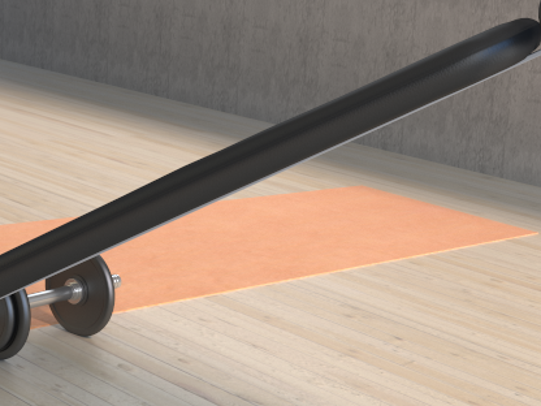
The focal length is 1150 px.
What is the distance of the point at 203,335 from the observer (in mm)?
2255

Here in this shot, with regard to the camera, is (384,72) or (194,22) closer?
(384,72)

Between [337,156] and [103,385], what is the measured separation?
8.41 feet

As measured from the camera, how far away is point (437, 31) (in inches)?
174

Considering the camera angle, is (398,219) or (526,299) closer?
(526,299)

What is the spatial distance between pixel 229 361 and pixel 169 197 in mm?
998

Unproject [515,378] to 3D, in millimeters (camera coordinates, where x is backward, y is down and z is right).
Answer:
(-2138, 329, 460)

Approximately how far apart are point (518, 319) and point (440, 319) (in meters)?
0.18

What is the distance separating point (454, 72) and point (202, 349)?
121cm

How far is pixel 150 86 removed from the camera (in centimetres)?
577

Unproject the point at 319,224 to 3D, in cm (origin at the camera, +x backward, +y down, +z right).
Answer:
(-326, 6, 14)

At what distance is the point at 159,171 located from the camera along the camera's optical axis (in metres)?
3.85

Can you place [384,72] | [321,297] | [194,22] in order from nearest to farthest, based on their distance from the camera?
1. [321,297]
2. [384,72]
3. [194,22]

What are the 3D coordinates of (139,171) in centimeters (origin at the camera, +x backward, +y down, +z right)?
(-382, -10, -42)

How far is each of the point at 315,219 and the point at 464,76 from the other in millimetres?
2254

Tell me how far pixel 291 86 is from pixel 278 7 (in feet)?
1.16

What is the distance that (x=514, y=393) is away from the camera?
6.75 ft

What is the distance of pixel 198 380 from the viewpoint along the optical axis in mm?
2016

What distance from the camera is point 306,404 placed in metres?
1.94

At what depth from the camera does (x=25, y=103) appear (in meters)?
5.10

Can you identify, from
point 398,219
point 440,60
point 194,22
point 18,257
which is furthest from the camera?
point 194,22

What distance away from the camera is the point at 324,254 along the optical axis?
2930 millimetres

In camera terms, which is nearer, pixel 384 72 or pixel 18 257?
pixel 18 257
